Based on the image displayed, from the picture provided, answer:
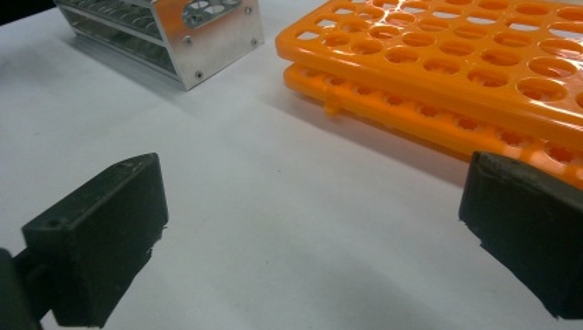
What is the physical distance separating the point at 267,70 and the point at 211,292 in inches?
7.69

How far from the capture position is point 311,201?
0.555 feet

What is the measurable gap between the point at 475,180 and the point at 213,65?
9.69 inches

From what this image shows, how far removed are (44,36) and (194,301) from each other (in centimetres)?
43.7

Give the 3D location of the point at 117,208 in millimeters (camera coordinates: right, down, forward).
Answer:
(-39, 10, 67)

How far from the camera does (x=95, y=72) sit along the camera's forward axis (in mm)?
307

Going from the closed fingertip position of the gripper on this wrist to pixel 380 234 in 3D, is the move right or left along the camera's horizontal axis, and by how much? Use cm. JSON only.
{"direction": "right", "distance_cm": 3.6}

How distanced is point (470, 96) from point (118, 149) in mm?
228

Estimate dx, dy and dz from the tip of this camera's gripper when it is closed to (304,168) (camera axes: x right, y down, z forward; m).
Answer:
(0.000, -0.004, 0.075)

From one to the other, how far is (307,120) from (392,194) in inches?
3.31

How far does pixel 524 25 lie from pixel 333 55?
0.444 ft

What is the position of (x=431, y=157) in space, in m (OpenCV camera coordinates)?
(0.085, -0.004, 0.180)

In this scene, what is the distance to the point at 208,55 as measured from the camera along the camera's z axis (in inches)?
10.29

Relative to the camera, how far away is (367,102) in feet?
0.619

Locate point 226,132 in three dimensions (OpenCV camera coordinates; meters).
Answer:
(-0.047, -0.023, 0.218)

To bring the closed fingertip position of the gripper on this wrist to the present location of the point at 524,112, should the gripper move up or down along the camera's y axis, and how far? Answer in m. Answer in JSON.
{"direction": "up", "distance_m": 0.030}

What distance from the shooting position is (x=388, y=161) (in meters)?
0.183

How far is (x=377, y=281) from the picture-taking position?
0.135 m

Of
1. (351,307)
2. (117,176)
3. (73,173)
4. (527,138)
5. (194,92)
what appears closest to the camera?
(117,176)

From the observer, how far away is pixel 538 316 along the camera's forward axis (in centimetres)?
11.8

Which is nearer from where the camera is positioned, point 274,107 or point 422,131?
point 422,131

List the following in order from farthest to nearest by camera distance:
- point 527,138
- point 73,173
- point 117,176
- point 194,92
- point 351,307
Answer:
point 194,92 > point 73,173 > point 527,138 > point 351,307 > point 117,176

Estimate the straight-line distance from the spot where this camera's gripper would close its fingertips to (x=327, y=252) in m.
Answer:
0.052

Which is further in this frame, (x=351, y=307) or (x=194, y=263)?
(x=194, y=263)

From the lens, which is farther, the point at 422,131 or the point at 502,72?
the point at 422,131

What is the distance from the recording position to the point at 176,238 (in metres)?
0.163

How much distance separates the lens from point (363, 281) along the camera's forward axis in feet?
0.446
